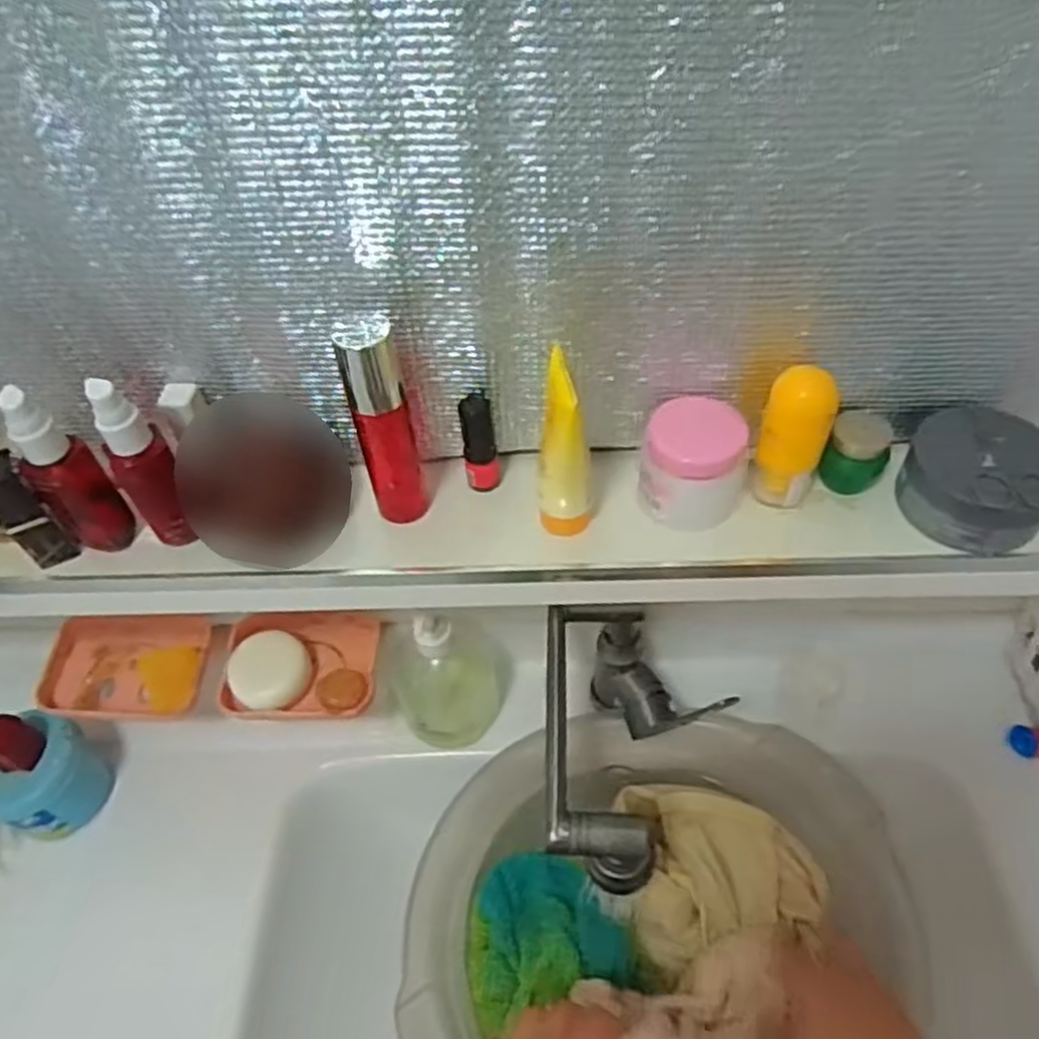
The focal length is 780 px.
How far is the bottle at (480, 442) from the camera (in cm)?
48.5
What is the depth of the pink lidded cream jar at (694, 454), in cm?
46.3
